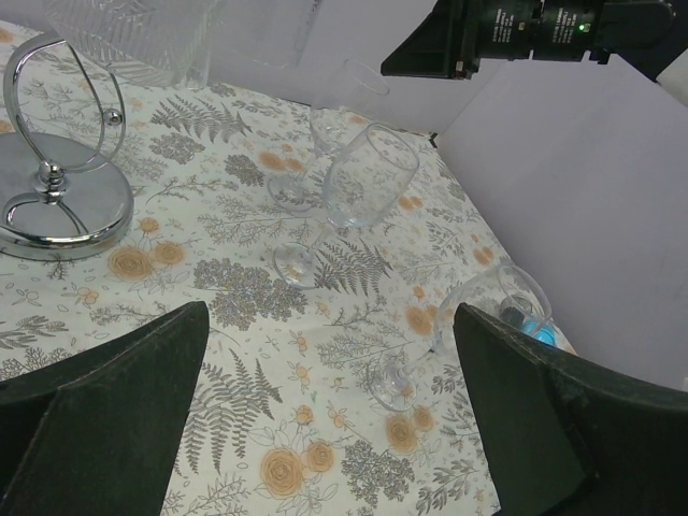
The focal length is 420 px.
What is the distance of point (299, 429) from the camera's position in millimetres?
392

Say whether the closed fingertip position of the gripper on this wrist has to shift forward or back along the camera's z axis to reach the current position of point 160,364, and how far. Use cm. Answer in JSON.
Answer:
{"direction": "back", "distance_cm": 4.1}

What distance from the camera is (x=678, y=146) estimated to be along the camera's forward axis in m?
0.689

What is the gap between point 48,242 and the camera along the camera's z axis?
0.356 meters

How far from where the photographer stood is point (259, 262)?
0.492 meters

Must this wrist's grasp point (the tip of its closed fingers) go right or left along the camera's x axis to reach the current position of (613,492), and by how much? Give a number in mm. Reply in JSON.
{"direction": "right", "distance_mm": 47}

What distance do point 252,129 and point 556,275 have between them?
647 millimetres

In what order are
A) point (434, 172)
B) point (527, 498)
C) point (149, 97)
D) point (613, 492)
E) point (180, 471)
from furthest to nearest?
point (434, 172), point (149, 97), point (180, 471), point (527, 498), point (613, 492)

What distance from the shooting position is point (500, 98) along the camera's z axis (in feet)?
3.133

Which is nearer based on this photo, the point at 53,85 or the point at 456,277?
the point at 53,85

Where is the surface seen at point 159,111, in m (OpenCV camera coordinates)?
(-0.236, -0.202, 0.562)

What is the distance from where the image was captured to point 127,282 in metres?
0.390

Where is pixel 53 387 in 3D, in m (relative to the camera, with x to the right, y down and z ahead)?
(-0.050, 0.022, 0.074)

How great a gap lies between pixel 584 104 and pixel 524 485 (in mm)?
907

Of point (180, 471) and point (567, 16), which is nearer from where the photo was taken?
point (180, 471)

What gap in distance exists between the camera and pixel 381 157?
1.298ft

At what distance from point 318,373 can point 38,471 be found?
0.386 metres

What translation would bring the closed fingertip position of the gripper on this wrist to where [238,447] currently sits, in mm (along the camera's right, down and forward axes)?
(-81, 138, 203)

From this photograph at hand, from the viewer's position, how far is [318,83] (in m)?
0.801

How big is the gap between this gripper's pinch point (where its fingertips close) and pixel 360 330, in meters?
0.370

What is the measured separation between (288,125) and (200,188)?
265mm

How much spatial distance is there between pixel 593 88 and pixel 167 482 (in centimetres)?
94.9

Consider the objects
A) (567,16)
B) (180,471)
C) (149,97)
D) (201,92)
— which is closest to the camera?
(180,471)

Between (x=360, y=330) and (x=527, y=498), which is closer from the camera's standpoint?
(x=527, y=498)

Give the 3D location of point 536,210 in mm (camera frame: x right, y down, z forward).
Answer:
(421, -108, 877)

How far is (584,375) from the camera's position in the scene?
8.3cm
